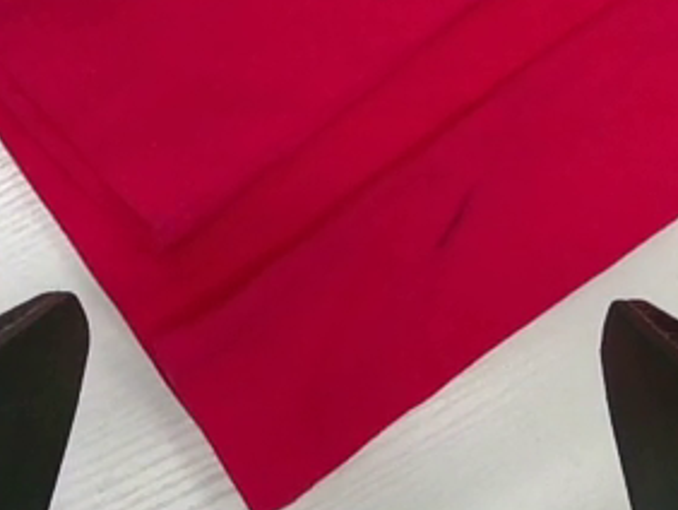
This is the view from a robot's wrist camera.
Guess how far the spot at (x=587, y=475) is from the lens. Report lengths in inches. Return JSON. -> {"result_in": 14.2}
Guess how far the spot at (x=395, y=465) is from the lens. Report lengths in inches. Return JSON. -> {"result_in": 13.7}
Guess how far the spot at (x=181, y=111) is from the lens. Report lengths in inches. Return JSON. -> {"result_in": 12.7}
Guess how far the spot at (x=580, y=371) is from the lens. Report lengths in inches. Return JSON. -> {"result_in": 14.1}
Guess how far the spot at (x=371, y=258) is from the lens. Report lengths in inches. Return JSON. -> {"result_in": 13.2}
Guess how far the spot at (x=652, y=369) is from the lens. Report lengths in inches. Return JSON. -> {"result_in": 4.9}
